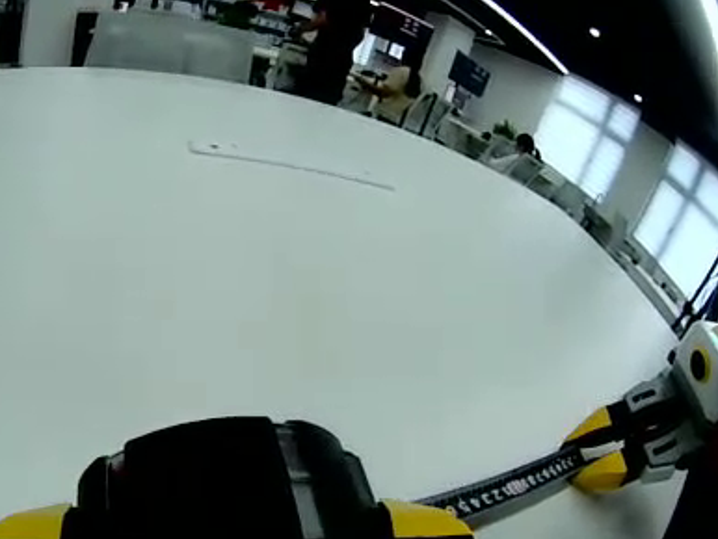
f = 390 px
sensor-to-spot at pixel (508,155) distance ... 3.55m
sensor-to-spot at pixel (307,134) distance ... 0.67m
the spot at pixel (157,409) vs the spot at pixel (425,413) nearer camera ... The spot at pixel (157,409)
spatial distance the spot at pixel (508,155) to the spot at pixel (157,409) ... 3.93m
true distance the spot at pixel (425,413) to the spot at pixel (307,134) ... 0.56m
direct distance the spot at pixel (45,177)–the spot at pixel (64,2) ... 5.38m
the spot at pixel (317,409) camera range ... 0.20m
